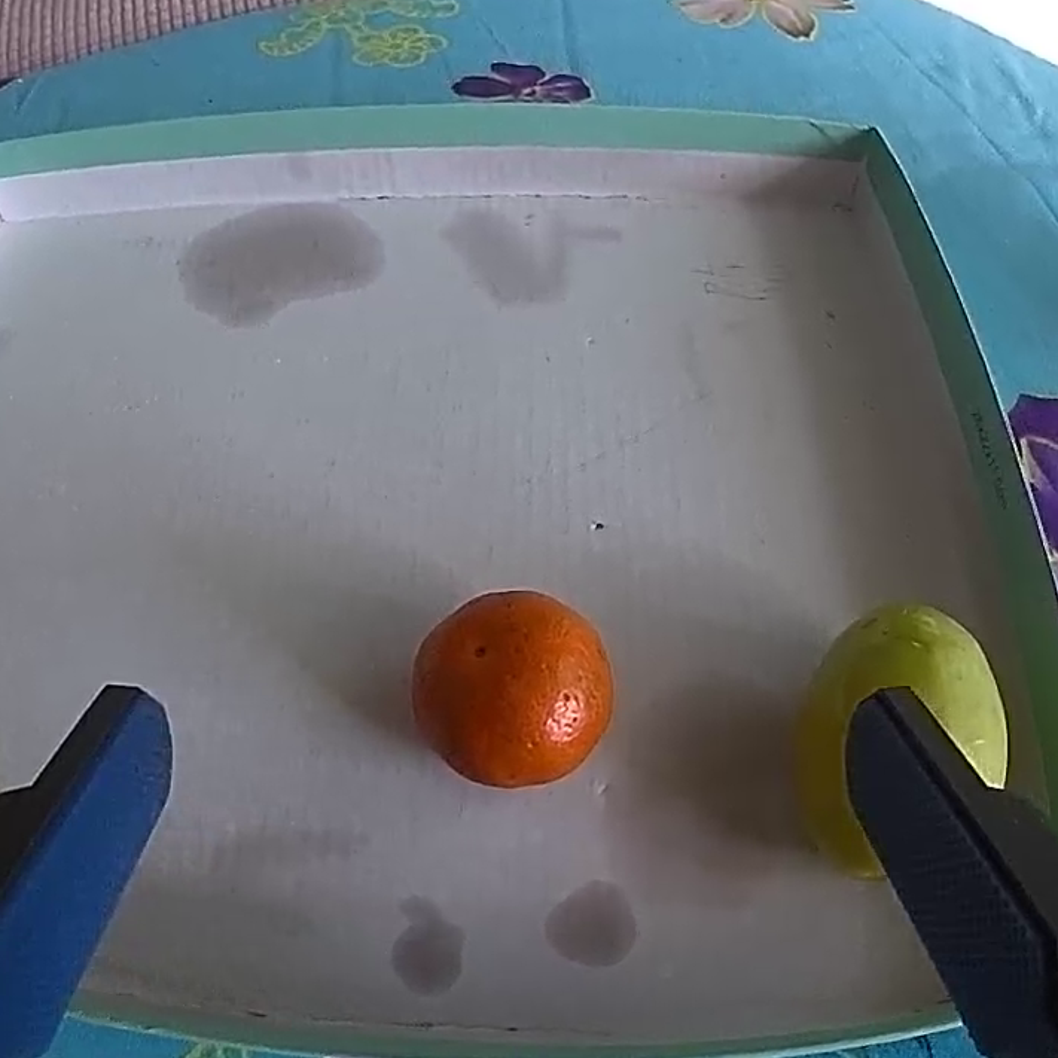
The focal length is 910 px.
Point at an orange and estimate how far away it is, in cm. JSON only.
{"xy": [509, 689], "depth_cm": 14.8}
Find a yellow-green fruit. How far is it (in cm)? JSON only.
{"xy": [923, 649], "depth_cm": 14.2}
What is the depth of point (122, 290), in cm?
25.0
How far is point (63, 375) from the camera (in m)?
0.231
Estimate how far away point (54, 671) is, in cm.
18.0
